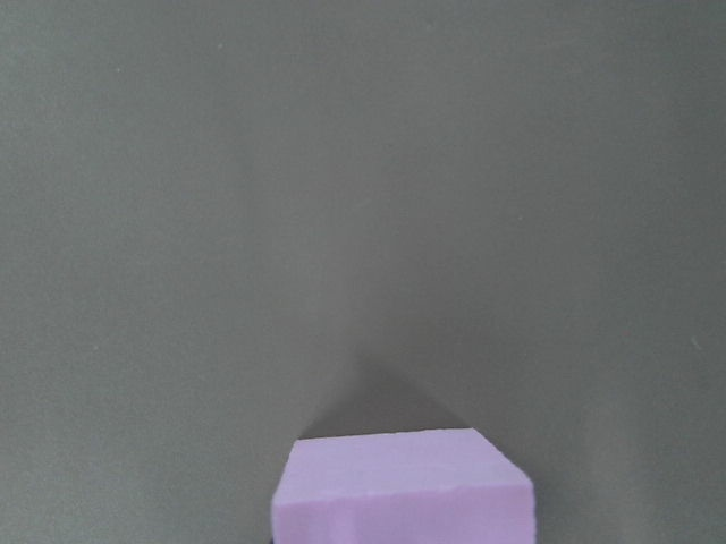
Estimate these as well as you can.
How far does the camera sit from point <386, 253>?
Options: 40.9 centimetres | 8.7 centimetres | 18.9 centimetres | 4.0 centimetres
18.9 centimetres
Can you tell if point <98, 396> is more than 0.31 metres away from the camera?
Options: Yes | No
No
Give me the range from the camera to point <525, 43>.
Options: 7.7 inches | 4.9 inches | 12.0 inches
7.7 inches
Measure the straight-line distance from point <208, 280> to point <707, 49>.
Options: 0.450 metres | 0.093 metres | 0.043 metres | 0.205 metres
0.205 metres
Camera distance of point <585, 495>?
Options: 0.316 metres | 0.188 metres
0.188 metres
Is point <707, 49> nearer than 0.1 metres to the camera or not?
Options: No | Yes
No
